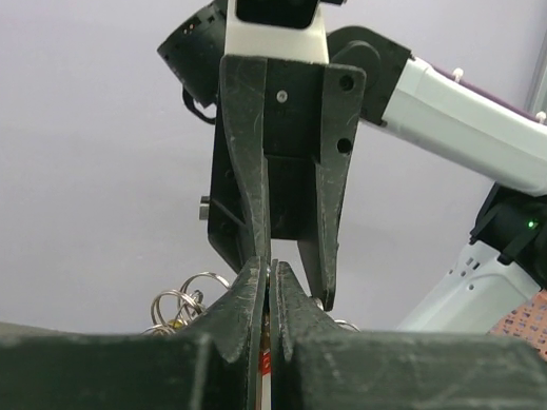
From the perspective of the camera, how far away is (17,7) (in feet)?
2.038

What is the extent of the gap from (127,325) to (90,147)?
1.065 ft

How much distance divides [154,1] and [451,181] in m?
0.543

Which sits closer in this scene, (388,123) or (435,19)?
(388,123)

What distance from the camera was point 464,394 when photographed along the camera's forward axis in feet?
0.102

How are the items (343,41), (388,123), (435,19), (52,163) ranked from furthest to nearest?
(52,163), (435,19), (388,123), (343,41)

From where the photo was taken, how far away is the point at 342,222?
0.701m

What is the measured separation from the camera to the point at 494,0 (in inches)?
24.00

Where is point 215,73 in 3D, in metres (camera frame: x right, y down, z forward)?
(-0.039, -0.088, 0.280)

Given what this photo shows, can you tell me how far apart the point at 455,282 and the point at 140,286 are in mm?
531

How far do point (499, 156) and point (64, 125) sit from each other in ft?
2.032

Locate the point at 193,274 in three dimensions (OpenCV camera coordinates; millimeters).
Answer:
(-141, 123, 722)

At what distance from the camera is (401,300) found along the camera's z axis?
29.02 inches

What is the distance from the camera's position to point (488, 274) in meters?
0.379

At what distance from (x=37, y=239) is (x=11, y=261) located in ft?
0.222

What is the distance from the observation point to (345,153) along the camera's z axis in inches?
8.16

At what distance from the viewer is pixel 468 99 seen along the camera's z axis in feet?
1.055

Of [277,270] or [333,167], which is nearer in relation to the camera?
[277,270]

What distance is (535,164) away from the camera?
1.132 feet

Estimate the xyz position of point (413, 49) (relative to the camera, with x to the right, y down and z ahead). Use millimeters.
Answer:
(211, -234, 627)

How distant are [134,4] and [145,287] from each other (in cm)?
45.8

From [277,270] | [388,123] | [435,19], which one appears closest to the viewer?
[277,270]

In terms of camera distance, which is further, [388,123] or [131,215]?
[131,215]
